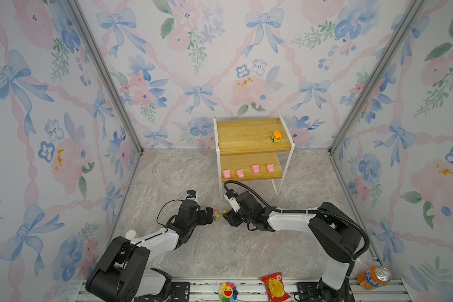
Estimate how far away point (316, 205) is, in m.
0.990
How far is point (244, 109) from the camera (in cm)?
105.3
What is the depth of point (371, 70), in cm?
89.1
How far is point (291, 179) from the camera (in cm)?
109.5
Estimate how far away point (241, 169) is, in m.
0.890
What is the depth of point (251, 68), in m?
0.895
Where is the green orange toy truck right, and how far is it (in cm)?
(276, 136), 76.7 cm
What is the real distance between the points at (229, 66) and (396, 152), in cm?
77.2
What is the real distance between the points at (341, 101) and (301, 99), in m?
0.201
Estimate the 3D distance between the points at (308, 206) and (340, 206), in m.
0.156
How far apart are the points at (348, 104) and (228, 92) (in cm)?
61.0
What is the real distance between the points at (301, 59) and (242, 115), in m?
0.368
